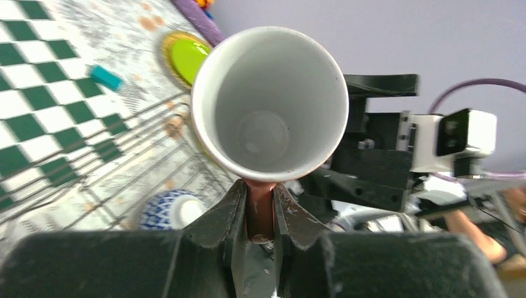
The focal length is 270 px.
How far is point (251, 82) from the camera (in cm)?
14.6
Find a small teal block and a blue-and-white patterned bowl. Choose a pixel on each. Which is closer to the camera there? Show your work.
Small teal block: pixel (103, 77), depth ~ 45.7 cm
Blue-and-white patterned bowl: pixel (174, 208), depth ~ 39.4 cm
Depths: 39.4 < 45.7
Answer: blue-and-white patterned bowl
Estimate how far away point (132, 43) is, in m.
0.550
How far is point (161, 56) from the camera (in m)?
0.593
